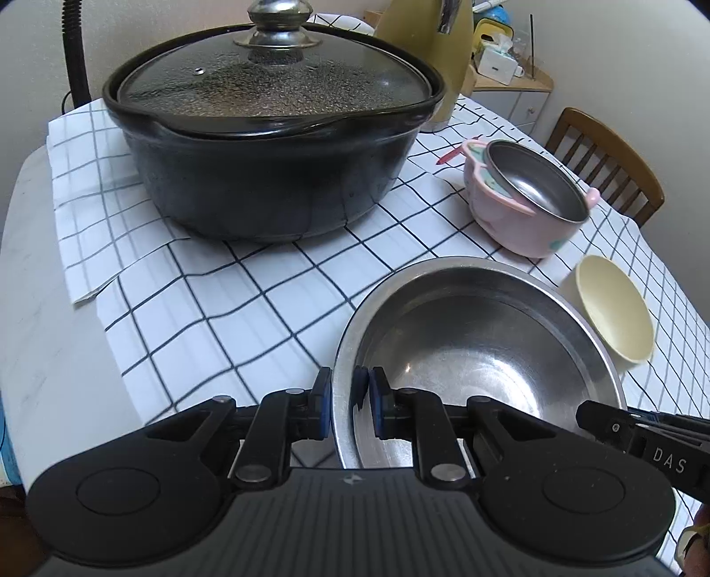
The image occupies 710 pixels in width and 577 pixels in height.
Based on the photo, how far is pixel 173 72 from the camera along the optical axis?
171 millimetres

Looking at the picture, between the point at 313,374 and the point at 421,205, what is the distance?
19.9 centimetres

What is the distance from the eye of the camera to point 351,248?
0.877ft

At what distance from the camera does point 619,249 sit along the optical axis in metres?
0.36

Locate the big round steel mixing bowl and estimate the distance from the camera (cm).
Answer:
[479, 355], 20.3 cm

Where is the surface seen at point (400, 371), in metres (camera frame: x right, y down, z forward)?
(0.027, 0.043, 0.184)

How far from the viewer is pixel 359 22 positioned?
0.45 metres

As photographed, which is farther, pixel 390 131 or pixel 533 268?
pixel 533 268

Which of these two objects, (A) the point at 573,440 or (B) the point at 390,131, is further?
(B) the point at 390,131

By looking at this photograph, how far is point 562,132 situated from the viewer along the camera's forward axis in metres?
0.85

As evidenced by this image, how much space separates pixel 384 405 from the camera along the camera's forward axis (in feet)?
0.34

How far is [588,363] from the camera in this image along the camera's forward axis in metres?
0.17

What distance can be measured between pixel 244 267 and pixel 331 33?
0.889ft

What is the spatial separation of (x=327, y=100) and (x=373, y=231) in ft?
0.45

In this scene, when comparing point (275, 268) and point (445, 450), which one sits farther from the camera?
point (275, 268)

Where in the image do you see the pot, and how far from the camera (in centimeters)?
(266, 177), 17.0 centimeters

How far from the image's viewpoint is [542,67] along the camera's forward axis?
2.570 ft

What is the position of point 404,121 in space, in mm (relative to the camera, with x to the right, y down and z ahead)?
(30, -103, 175)

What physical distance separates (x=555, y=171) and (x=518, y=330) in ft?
0.73
